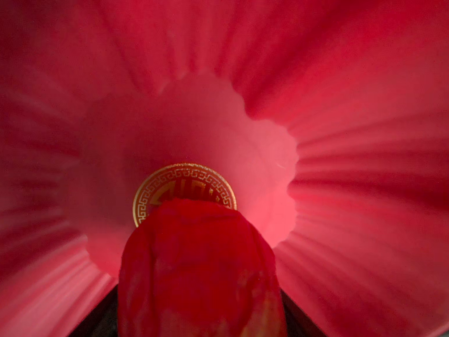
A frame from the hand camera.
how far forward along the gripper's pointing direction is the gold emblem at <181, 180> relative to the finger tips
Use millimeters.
around 34 mm
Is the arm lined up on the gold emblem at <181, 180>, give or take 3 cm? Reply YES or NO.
NO
